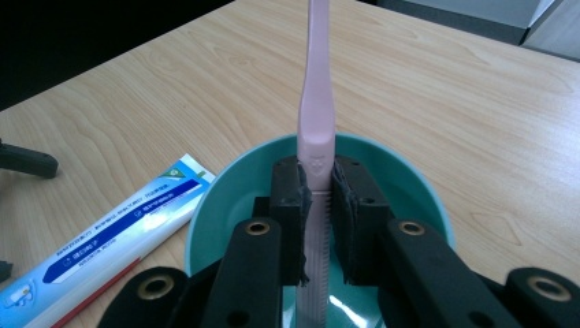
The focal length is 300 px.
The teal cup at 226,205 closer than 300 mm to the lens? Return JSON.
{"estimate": true}

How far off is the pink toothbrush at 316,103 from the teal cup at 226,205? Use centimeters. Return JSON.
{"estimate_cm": 6.1}

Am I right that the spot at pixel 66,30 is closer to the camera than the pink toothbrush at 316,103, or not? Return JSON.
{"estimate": false}

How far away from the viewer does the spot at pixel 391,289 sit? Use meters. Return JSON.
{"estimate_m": 0.070}

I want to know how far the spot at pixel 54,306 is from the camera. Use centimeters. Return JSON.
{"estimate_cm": 17.2}

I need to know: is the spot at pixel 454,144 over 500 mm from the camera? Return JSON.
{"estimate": false}

